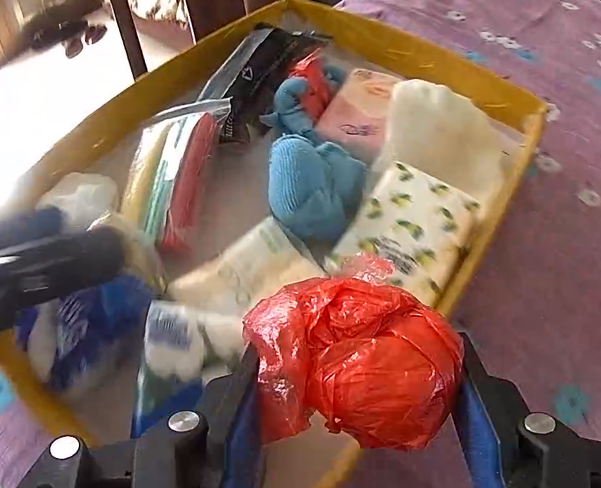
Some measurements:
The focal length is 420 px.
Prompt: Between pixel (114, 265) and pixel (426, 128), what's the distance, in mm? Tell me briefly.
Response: It's about 179 millimetres.

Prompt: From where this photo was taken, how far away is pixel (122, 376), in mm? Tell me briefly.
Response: It's 179 millimetres away.

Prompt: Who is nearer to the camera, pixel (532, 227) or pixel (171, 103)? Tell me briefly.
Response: Pixel (532, 227), by the look of it.

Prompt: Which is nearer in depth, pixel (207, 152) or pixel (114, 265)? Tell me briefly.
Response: Should be pixel (114, 265).

